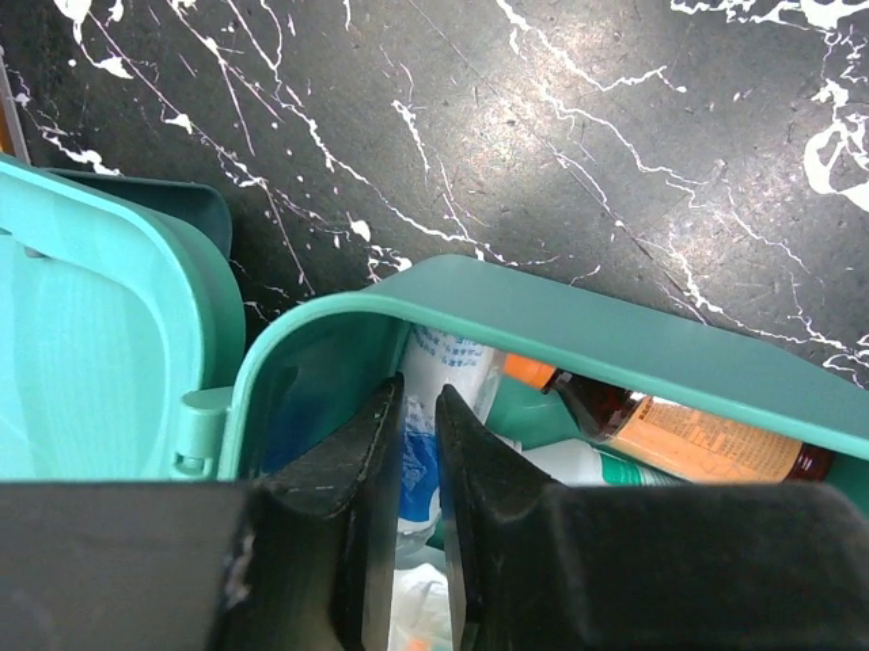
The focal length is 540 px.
### Give me the side offset to the shallow teal tray seen at column 98, row 383, measured from the fingertips.
[A] 3.2 inches to the right [B] 3.2 inches to the left
B

